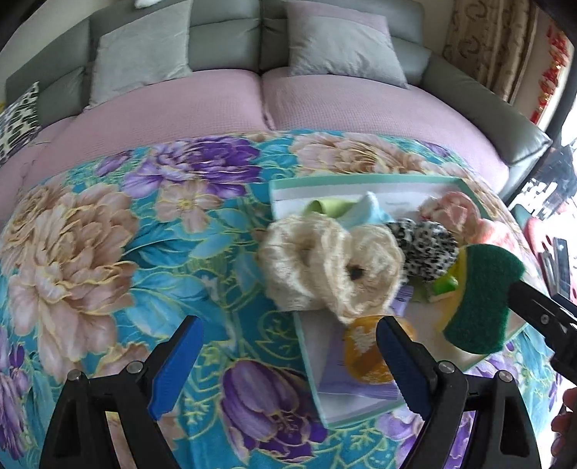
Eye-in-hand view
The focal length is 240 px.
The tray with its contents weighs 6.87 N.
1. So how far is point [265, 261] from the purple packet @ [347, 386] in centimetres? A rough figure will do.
That's roughly 11 cm.
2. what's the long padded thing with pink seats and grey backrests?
a sofa
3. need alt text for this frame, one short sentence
A robot gripper reaches toward a tray of assorted soft items on a flowery tablecloth, with a sofa behind.
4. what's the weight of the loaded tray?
6.87 N
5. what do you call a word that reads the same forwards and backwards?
It's called a palindrome.
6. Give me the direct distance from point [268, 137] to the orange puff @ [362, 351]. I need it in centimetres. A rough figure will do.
~32 cm
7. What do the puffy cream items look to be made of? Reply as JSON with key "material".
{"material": "fabric"}
